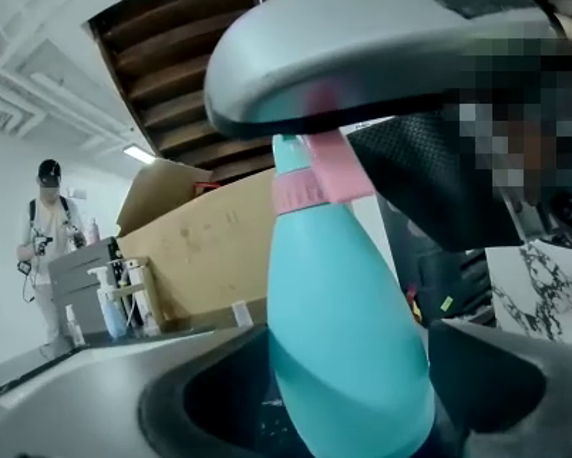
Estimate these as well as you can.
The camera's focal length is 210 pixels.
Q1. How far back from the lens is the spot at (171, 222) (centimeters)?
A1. 50.8 centimeters.

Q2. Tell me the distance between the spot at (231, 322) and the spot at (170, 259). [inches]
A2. 9.2 inches.

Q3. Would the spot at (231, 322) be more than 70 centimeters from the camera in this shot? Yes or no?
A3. No.

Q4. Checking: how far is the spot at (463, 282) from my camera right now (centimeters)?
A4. 71.4 centimeters.

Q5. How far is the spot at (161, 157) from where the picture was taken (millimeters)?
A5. 2093 millimeters.

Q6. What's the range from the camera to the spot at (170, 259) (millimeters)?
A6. 524 millimeters.

